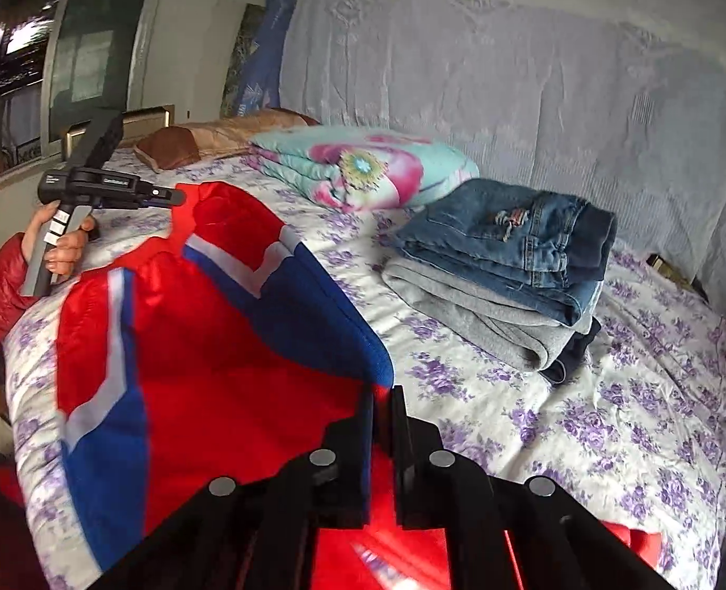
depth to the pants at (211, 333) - 0.26 m.
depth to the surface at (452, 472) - 0.07 m.
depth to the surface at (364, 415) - 0.10 m.
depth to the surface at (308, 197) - 0.60 m.
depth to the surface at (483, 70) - 0.63 m.
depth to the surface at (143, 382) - 0.21 m.
